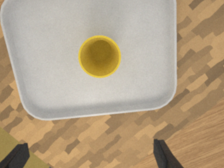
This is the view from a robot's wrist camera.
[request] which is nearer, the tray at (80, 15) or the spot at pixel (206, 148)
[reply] tray at (80, 15)
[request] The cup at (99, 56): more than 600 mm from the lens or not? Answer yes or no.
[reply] no
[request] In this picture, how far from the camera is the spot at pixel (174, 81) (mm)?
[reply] 367
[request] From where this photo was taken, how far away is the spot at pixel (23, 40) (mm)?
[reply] 360
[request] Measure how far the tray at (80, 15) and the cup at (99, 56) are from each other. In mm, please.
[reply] 82
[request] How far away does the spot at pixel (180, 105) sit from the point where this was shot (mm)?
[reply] 413
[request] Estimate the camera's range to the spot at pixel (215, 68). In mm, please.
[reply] 389
